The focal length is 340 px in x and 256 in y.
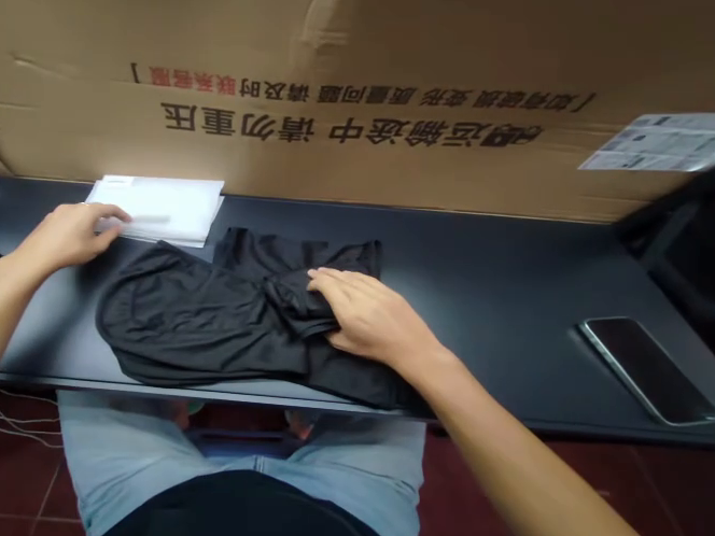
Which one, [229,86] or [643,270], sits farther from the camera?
[643,270]

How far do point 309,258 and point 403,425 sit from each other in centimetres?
33.6

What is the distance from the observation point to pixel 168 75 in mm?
320

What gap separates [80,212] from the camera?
12.24 inches

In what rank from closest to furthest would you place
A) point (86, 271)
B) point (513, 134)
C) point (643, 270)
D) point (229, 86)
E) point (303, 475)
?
point (229, 86)
point (86, 271)
point (303, 475)
point (513, 134)
point (643, 270)

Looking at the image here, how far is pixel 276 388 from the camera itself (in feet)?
1.201

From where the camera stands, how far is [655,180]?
0.660 m

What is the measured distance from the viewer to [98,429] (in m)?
0.392

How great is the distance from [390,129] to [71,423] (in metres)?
0.673

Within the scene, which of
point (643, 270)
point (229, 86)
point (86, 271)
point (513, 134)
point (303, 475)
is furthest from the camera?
point (643, 270)

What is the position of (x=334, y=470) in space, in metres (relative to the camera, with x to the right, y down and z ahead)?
(-0.034, 0.348, 0.476)

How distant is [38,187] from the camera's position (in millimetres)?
443

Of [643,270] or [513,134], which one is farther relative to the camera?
[643,270]

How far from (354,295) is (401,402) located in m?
0.156

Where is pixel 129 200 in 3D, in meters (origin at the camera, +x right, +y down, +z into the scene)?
(-0.324, -0.131, 0.428)

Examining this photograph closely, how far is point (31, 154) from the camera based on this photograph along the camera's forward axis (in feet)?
1.278

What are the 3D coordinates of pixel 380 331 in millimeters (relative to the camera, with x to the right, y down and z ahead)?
(18, 79, 356)

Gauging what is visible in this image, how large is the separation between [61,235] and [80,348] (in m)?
0.193

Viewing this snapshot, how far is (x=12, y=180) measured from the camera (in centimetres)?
42.6

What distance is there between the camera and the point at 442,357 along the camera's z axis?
0.372m

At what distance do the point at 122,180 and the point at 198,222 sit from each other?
0.163 m

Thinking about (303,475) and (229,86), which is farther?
(303,475)

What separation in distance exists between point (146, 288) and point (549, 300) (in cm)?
66.6
